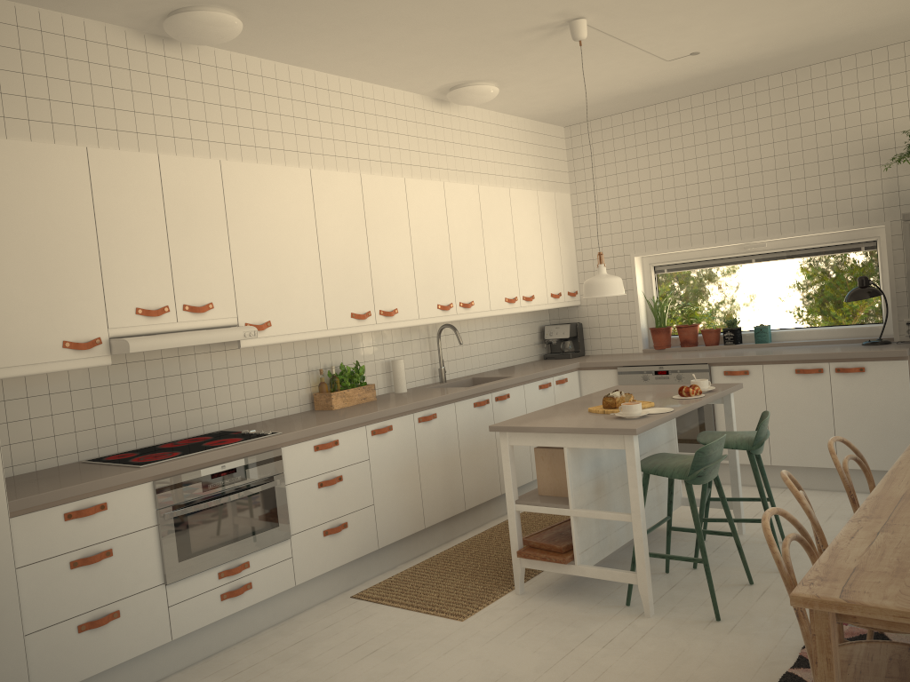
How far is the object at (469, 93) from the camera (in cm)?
524.1
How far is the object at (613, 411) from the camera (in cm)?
403.1
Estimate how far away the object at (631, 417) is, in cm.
373.9
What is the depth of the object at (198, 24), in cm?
361.3
